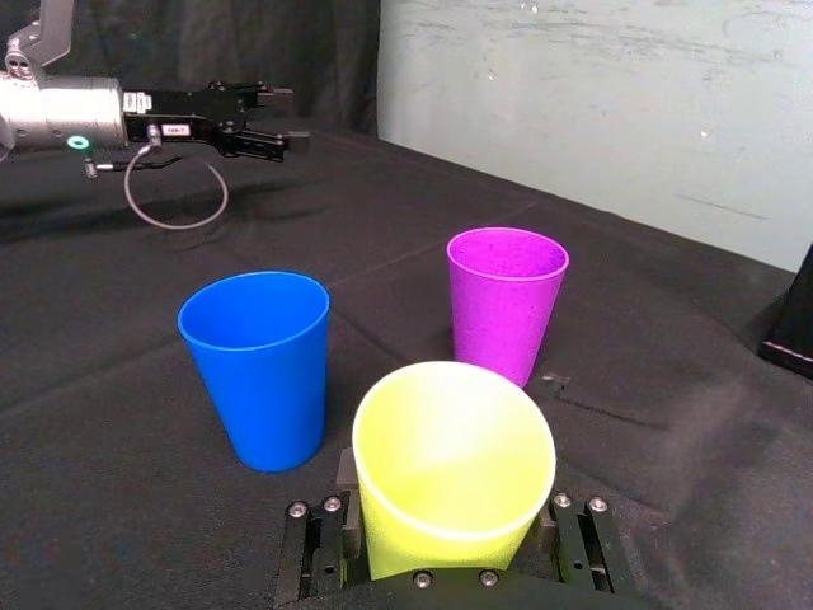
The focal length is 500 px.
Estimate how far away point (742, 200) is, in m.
0.662
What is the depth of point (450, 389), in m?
0.170
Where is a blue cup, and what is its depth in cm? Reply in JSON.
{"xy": [252, 329], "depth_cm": 25.3}
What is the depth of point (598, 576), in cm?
14.2
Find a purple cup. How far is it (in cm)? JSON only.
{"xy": [506, 266], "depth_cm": 30.4}
